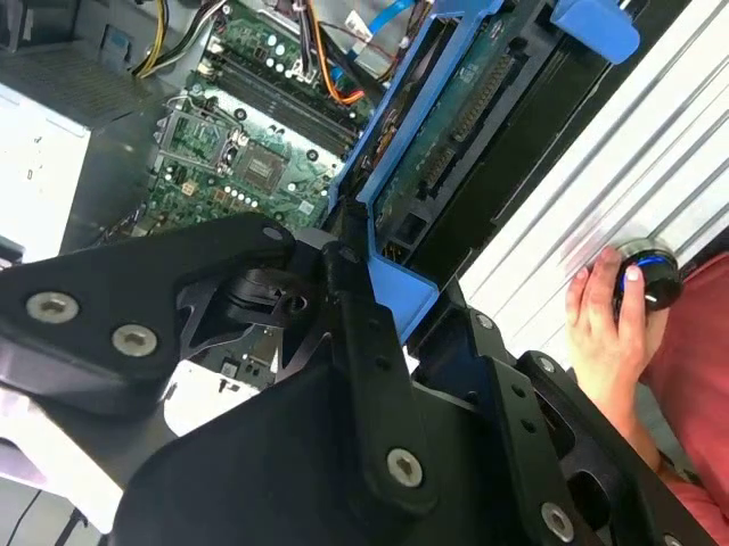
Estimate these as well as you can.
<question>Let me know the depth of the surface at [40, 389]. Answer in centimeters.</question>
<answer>approx. 6.0 cm</answer>
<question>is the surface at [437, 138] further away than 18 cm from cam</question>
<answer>no</answer>
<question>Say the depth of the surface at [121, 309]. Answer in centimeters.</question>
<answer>approx. 6.8 cm</answer>
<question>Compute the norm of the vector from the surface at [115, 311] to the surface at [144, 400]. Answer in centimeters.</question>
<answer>approx. 1.5 cm</answer>
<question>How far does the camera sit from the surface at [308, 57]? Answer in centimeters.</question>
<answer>approx. 34.9 cm</answer>
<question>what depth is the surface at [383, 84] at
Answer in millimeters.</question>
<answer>approx. 347 mm</answer>
